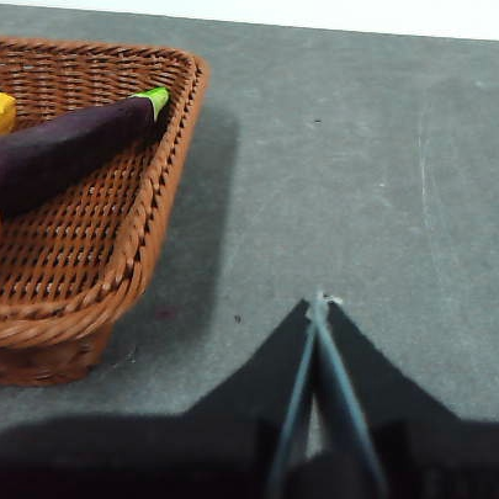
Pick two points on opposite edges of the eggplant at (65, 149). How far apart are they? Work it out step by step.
Physical size ≈ 4.1 cm
Endpoints: (55, 118), (76, 182)
Apparent size = √((76 - 55)² + (182 - 118)²) = 67 px
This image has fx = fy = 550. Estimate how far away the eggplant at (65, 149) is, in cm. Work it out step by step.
Distance from the camera = focal length · physical size / apparent size = 550 · 4.1 / 67 = 33.7 cm
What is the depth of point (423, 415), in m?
0.079
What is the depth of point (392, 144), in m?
0.462
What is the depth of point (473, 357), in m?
0.278
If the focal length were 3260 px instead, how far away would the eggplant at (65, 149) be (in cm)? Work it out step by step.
Distance from the camera = focal length · physical size / apparent size = 3260 · 4.1 / 67 = 199.5 cm
